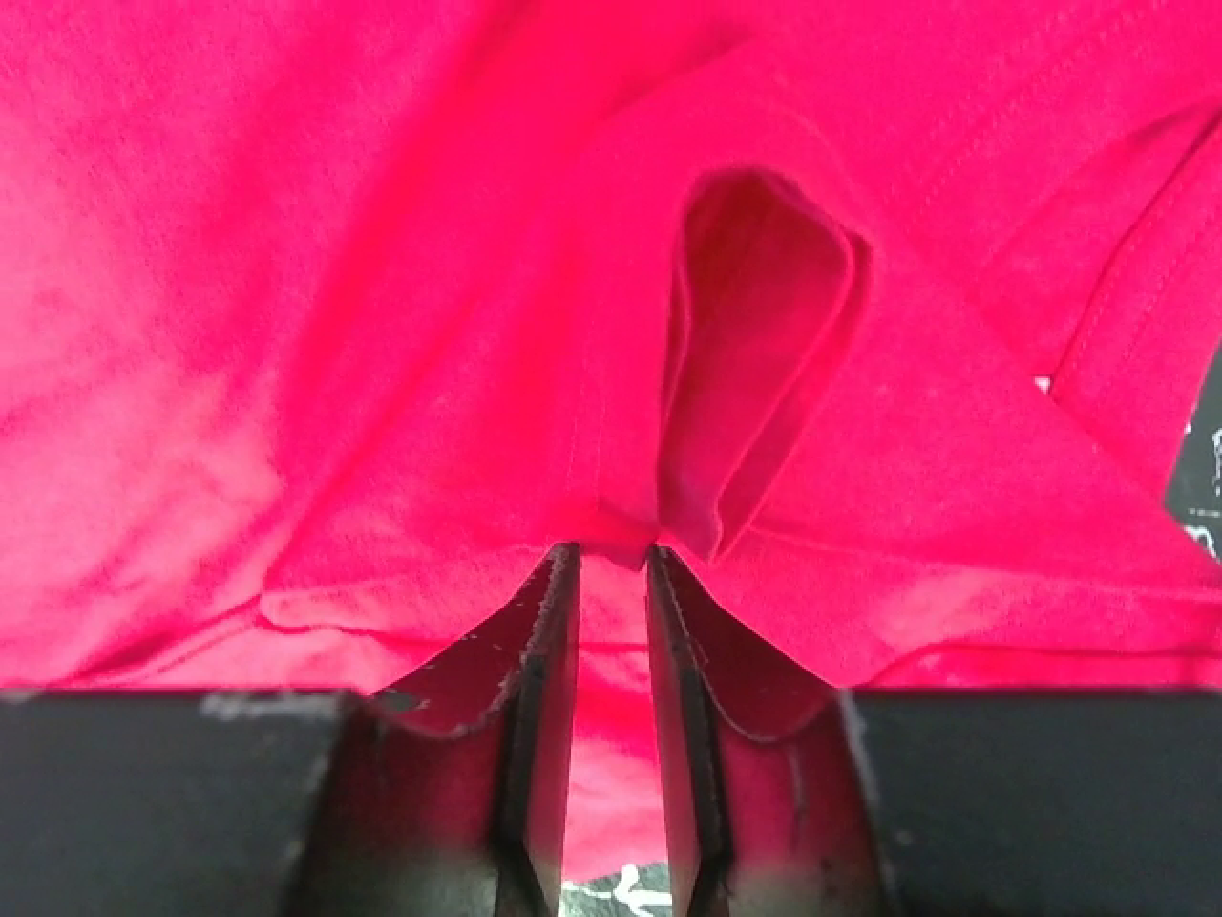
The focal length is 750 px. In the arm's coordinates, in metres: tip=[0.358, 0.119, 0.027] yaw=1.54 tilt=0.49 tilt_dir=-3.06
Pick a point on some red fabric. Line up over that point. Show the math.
Red fabric: pixel (396, 297)
Spot straight below the gripper: (612, 545)
Error right in the picture ≈ -0.043 m
Error up in the picture ≈ 0.050 m
Picture right, in the arm's axes = (cos(yaw), sin(yaw)) = (cos(1.54), sin(1.54)) = (0.031, 1.000)
Picture up, in the arm's axes = (-sin(yaw), cos(yaw)) = (-1.000, 0.031)
Move = error right × picture right + error up × picture up = -0.043 × (0.031, 1.000) + 0.050 × (-1.000, 0.031) = (-0.051, -0.041) m
Target = tip + move = (0.358, 0.119) + (-0.051, -0.041) = (0.307, 0.078) m
Length of the move = √((-0.051)² + (-0.041)²) = 0.065 m
Lined up before the move (within 0.02 m)? 0.065 ≥ 0.02, so no
